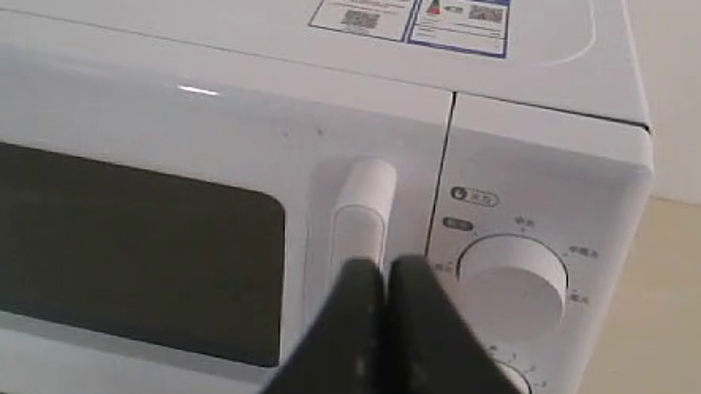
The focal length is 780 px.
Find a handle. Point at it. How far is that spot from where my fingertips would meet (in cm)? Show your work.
Where the fingertips would meet: pixel (386, 313), depth: about 12.0 cm
Handle: pixel (361, 215), depth: about 28.8 cm
Forward = object depth - fingertip depth = 28.8 - 12.0 = 16.8 cm
Right of the fingertips: about -1.0 cm
Down from the fingertips: about 0.9 cm
Total distance = sqrt(forward^2 + right^2 + down^2) = sqrt(16.8^2 + (-1.0)^2 + 0.9^2) = 16.9 cm
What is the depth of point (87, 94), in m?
0.324
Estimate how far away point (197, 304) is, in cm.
38.9
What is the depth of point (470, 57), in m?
0.343
